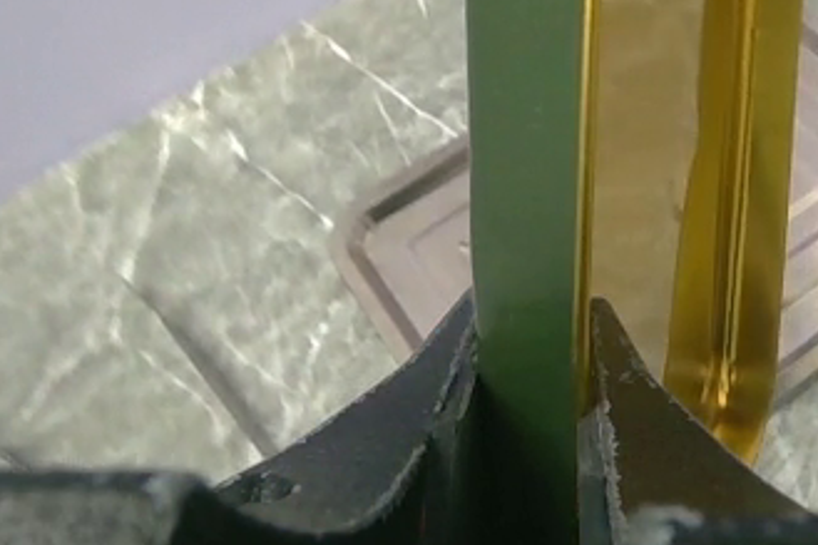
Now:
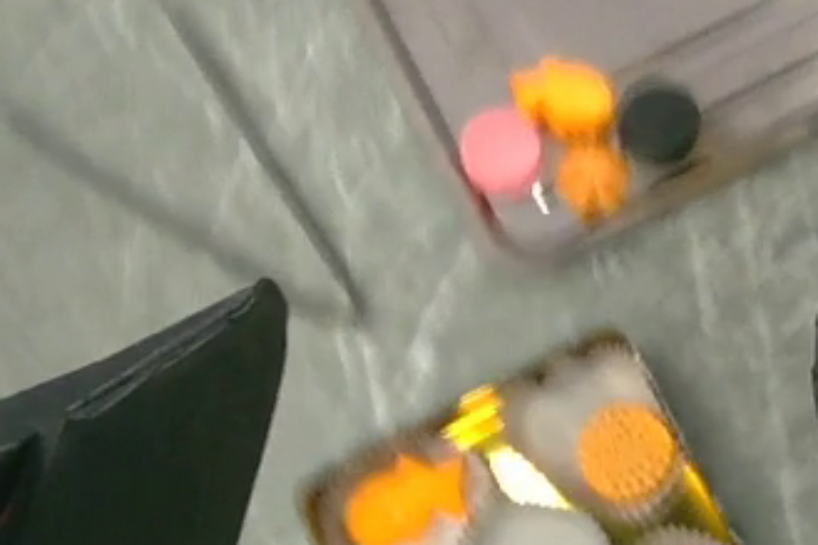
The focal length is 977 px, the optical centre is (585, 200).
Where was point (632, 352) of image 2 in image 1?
out of view
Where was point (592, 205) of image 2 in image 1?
hidden
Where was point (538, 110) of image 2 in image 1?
hidden
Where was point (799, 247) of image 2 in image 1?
out of view
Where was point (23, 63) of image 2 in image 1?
[21, 395]
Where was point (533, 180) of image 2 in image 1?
hidden
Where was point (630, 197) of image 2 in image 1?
hidden
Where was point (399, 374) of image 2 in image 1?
out of view
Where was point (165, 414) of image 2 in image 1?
on the gripper
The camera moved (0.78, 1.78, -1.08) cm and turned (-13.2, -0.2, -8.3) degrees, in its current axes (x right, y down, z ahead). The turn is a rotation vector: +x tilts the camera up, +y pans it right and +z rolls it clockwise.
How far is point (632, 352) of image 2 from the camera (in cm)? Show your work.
Same point in image 1: out of view, so can't triangulate
Depth ≈ 48.2 cm
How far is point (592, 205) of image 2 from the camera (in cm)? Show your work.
Same point in image 1: hidden, so can't triangulate
Depth ≈ 52.9 cm
